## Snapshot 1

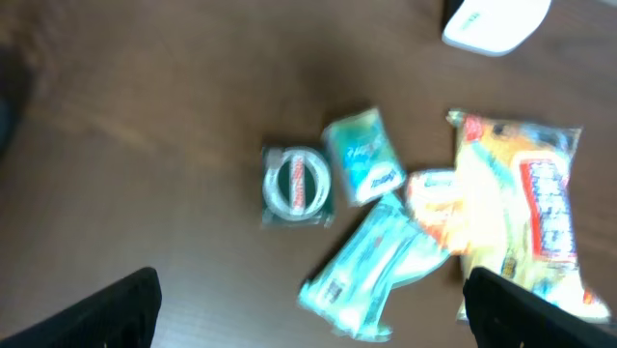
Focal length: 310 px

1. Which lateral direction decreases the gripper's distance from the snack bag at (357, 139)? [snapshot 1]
right
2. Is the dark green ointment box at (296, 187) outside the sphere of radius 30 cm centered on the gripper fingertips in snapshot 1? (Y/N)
N
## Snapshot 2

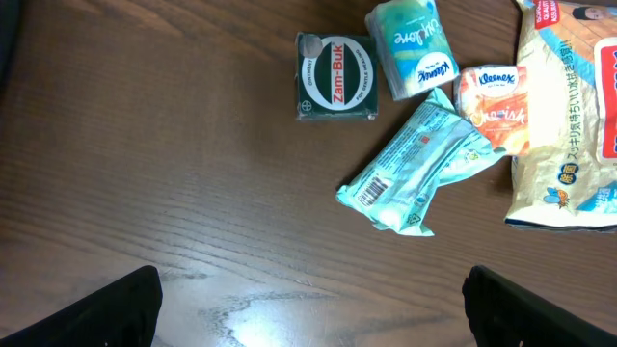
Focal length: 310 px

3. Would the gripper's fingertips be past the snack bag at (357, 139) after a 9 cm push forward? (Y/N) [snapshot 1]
N
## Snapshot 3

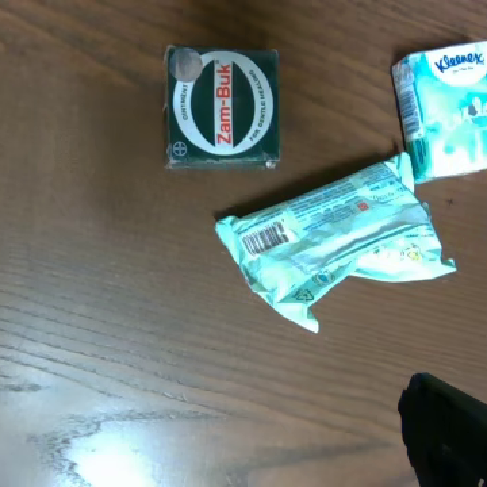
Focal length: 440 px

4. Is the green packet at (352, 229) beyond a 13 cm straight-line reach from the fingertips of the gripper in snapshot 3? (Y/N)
Y
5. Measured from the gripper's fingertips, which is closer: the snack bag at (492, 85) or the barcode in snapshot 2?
the barcode
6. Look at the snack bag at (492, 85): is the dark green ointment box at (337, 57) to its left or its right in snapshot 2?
left
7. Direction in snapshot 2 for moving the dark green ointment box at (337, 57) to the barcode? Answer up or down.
down
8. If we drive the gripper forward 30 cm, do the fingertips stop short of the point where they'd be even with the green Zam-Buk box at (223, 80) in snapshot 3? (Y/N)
N
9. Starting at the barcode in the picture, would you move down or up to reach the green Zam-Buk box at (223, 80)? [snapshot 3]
up
